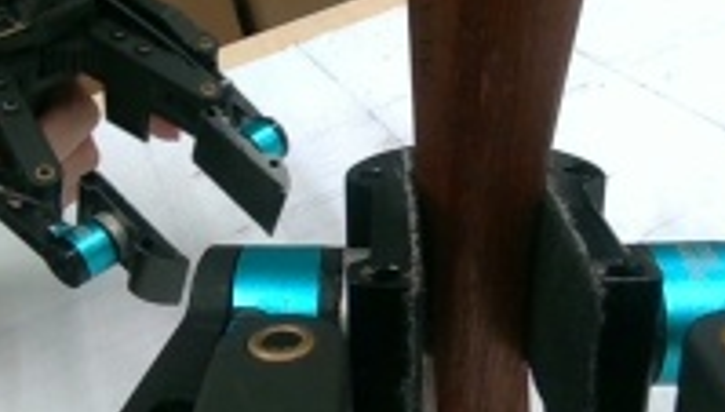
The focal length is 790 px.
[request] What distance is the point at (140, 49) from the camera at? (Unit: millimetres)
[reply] That's 266 mm.
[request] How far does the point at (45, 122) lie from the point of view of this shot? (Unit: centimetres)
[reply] I'd estimate 28.9 cm.
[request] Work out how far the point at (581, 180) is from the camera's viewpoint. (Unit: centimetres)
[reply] Its depth is about 9.9 cm.
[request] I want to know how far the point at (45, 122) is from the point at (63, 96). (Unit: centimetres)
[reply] I'd say 1.2 cm.
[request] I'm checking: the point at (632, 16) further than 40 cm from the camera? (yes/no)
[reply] Yes
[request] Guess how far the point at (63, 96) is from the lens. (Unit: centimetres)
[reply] 29.3 cm from the camera.
